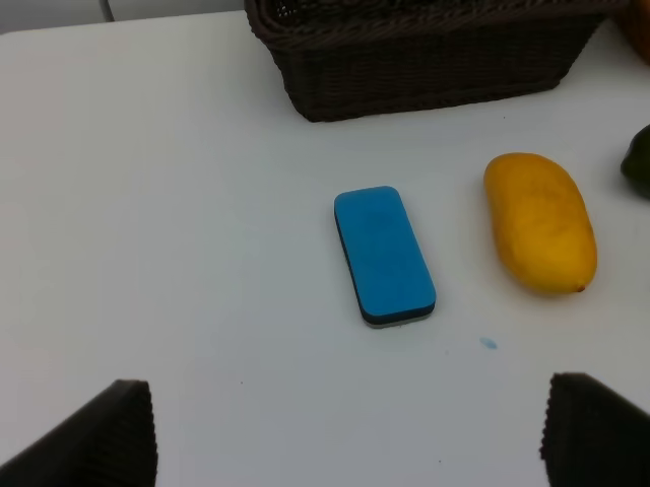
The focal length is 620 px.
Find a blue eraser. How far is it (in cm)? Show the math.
Position in the image: (384, 256)
Edge pixels: (348, 265), (418, 245)
Span in the image = √((418 - 348)² + (265 - 245)²) = 73 px
True span ≈ 5.0 cm
Distance from the camera = focal length × true span / span in the image = 620 × 5.0 / 73 = 42.5 cm
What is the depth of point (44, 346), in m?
0.41
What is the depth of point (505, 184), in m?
0.42
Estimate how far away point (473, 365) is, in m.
0.38
